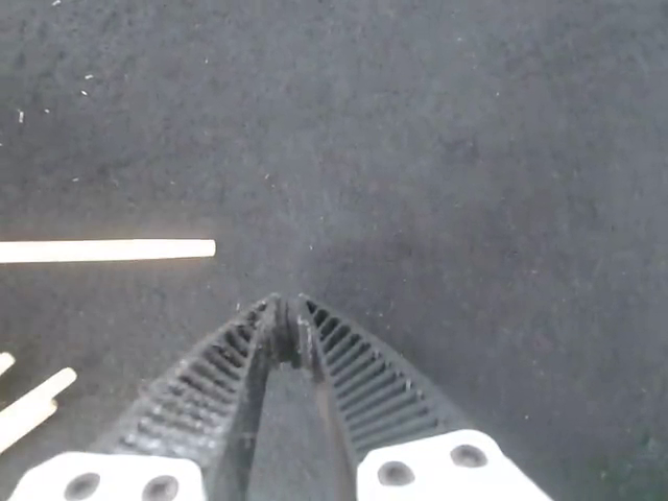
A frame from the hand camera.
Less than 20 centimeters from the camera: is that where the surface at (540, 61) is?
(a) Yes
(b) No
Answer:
a
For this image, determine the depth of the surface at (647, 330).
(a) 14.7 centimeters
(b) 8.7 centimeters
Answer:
a
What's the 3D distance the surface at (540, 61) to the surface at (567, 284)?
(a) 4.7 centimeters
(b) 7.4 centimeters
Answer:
b
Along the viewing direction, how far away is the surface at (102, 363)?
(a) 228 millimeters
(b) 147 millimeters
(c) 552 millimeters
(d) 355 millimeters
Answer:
b
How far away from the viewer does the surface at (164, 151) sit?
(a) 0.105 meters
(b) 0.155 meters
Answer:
b
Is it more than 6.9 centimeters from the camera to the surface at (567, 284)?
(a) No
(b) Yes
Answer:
b
